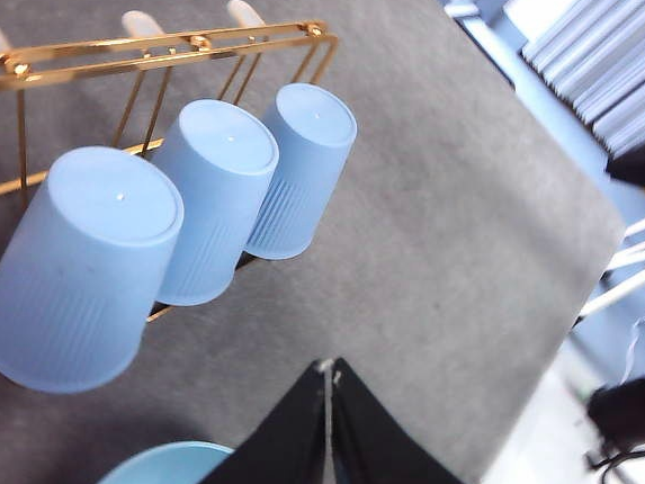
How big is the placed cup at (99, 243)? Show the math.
True size ≈ 12.8 cm
Opposite edges: (27, 386), (143, 160)
Apparent size = √((143 − 27)² + (386 − 160)²) = 254 px
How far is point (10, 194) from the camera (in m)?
0.353
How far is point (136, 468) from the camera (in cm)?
26.2
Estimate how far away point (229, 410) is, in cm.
35.2
